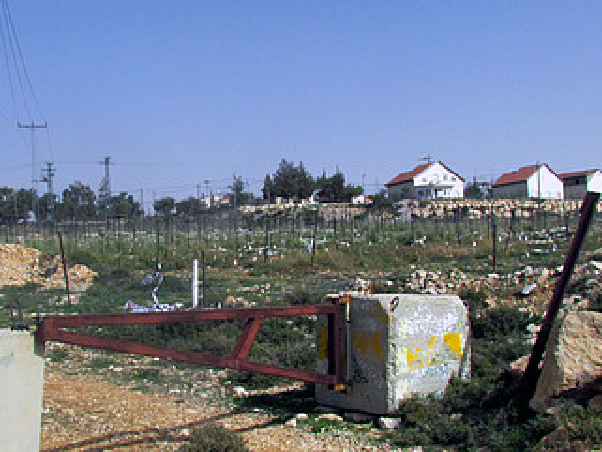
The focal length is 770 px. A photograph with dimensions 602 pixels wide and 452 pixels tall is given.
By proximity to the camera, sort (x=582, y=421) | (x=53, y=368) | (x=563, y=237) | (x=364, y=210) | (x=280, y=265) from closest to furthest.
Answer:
(x=582, y=421) < (x=53, y=368) < (x=280, y=265) < (x=563, y=237) < (x=364, y=210)

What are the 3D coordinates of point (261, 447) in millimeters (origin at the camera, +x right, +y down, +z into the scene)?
(-424, 2364, 8064)

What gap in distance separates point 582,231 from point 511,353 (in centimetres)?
284

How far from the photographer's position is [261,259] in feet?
97.1

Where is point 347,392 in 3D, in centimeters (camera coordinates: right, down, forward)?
(56, 204, 933)

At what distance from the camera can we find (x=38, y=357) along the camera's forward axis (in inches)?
254

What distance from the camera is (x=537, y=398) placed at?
27.6 ft

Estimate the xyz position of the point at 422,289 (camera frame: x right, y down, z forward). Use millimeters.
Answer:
(3044, 1627, 19581)

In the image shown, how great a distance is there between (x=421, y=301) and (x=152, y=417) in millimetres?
3623

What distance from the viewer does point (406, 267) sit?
2614 cm

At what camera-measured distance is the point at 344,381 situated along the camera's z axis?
9.31 m

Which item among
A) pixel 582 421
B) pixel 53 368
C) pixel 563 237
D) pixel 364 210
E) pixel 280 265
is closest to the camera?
pixel 582 421

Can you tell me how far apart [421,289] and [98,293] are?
375 inches

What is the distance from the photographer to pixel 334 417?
30.2 feet

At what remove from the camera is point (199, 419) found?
932cm

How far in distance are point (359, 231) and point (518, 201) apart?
3384cm

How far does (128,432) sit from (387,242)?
25.7 meters

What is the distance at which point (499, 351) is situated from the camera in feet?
36.7

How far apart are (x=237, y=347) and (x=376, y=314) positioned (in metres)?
1.88

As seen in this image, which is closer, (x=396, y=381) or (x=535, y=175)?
(x=396, y=381)

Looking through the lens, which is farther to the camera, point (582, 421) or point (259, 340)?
point (259, 340)

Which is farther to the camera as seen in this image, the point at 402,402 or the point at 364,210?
the point at 364,210

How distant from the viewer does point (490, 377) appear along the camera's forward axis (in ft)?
31.6
